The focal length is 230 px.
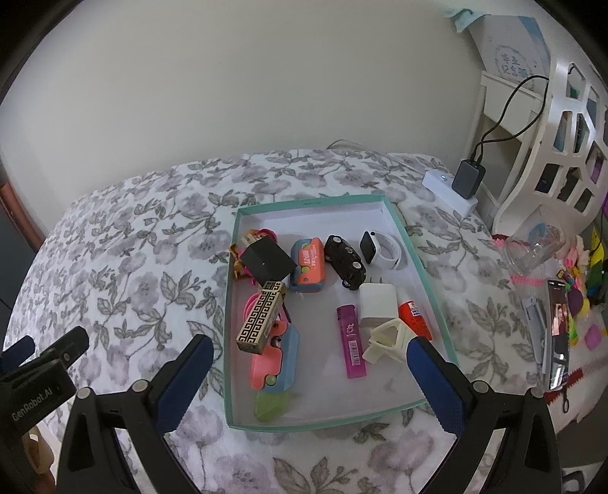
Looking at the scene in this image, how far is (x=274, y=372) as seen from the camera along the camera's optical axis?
200 millimetres

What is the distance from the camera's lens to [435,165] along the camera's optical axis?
471mm

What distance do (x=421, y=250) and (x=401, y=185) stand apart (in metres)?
0.17

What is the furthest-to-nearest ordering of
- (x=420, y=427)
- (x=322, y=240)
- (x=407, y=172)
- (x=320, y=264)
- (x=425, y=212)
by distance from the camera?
(x=407, y=172), (x=425, y=212), (x=322, y=240), (x=320, y=264), (x=420, y=427)

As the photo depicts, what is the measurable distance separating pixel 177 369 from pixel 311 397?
0.17 meters

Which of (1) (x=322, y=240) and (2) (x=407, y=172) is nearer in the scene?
(1) (x=322, y=240)

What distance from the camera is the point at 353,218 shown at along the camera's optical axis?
355 millimetres

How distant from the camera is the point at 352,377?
0.21 m

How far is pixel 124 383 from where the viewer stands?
0.679 feet

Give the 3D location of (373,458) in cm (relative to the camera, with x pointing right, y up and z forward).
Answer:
(6.4, -18.7, 16.6)

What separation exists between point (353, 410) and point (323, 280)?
150 millimetres

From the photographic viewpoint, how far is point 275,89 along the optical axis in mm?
415

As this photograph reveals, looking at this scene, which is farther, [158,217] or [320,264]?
[158,217]

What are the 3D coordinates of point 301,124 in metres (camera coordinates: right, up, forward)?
(-0.016, 0.342, 0.486)

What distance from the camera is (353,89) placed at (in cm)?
41.1

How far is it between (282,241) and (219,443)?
0.27m

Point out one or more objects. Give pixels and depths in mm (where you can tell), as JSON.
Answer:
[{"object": "white charger", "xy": [377, 307], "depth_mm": 238}, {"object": "black cube adapter", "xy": [268, 262], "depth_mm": 245}, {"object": "clear cup", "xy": [536, 243]}, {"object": "white shelf", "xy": [570, 114]}, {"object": "white smartwatch", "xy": [380, 249]}, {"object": "teal-rimmed white tray", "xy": [308, 203], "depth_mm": 350}]

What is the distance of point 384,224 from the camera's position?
346 mm
